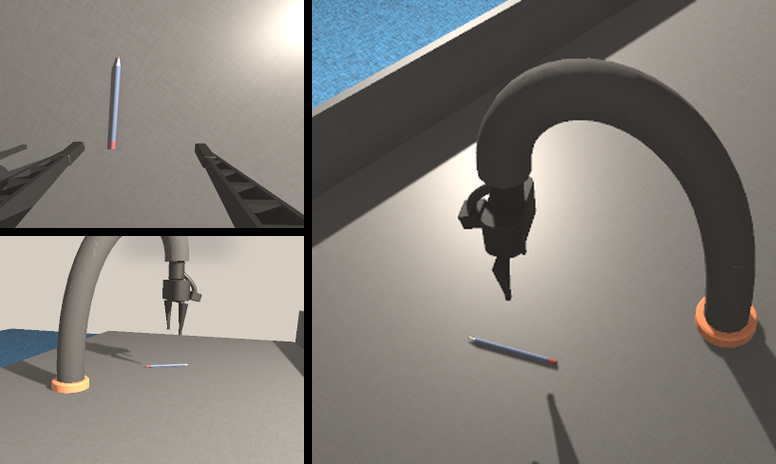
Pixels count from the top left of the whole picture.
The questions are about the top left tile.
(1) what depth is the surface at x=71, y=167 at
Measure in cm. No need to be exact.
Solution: 25cm
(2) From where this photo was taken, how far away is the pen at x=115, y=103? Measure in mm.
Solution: 208mm
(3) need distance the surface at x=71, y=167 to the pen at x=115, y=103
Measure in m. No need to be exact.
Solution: 0.15m
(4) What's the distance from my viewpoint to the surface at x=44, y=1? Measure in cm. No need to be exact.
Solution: 19cm
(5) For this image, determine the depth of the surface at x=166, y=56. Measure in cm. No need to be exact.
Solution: 19cm
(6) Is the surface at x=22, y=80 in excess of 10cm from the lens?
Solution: yep
